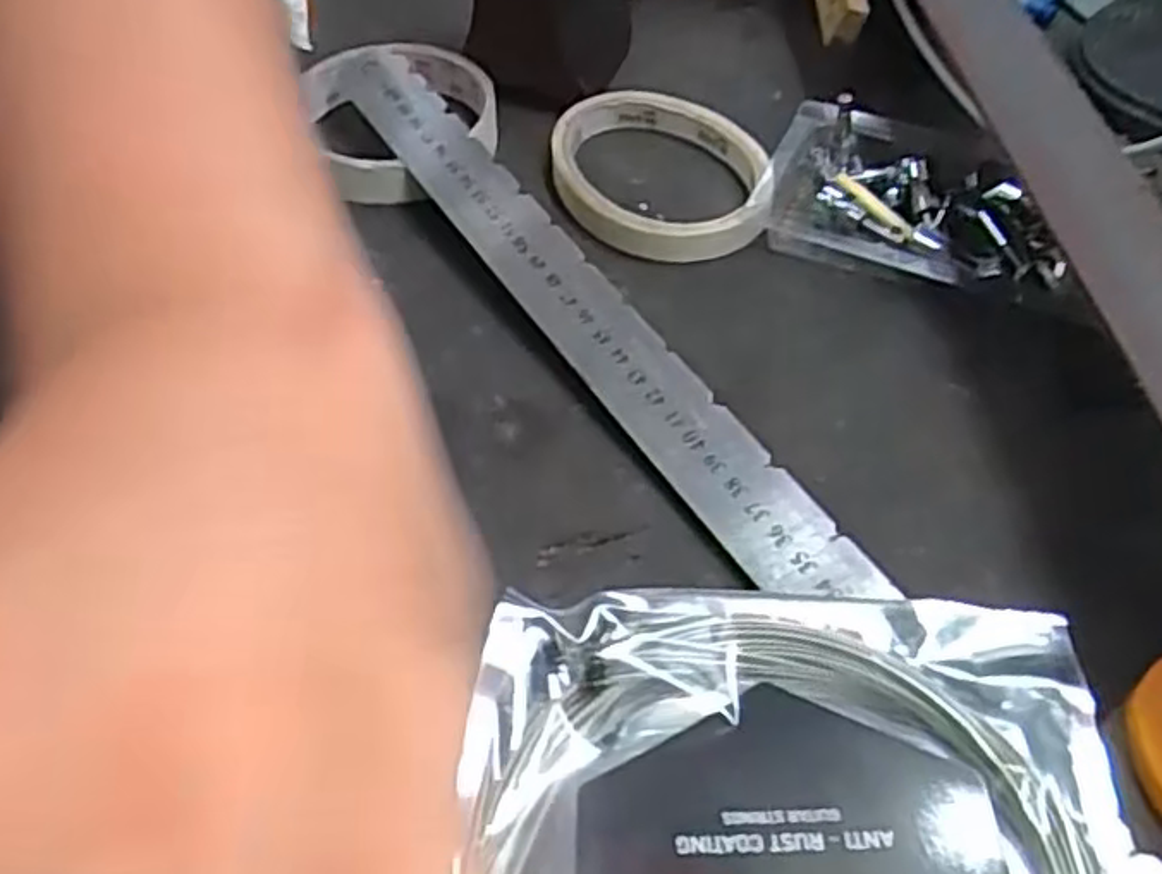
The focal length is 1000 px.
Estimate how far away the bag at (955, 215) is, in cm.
36.8
